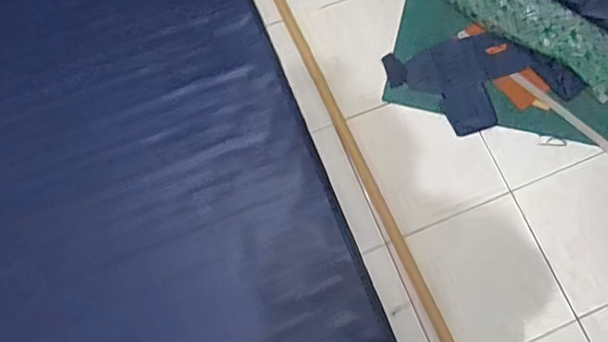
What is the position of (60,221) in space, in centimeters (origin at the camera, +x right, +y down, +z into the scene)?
(-72.0, 15.8, 164.9)

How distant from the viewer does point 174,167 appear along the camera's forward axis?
5.428ft

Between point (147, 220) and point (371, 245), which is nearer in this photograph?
point (371, 245)

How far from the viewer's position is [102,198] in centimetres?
166.6

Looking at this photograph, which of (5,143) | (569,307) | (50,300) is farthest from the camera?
(5,143)

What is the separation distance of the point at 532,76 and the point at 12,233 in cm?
165.3

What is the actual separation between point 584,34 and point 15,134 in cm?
184.5

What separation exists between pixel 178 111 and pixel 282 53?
0.39m

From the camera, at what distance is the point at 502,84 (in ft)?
4.97

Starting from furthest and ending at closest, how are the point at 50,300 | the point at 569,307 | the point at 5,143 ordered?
the point at 5,143 > the point at 50,300 > the point at 569,307

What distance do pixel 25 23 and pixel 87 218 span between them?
83.3 cm

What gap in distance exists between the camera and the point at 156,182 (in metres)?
1.66

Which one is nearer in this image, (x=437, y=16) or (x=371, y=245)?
(x=371, y=245)

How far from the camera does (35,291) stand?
1589mm

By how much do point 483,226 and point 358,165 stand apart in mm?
410

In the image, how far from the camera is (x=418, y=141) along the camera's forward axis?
1.47 meters

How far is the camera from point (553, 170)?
1409 millimetres

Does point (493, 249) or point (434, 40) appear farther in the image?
point (434, 40)

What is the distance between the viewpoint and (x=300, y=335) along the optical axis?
1362 millimetres

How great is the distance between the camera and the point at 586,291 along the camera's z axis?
1.29 meters

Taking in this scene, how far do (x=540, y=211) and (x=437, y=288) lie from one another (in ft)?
1.28

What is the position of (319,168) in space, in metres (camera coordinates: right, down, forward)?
(0.054, -0.007, 1.518)

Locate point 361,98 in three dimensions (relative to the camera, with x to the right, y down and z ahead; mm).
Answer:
(180, -221, 1530)
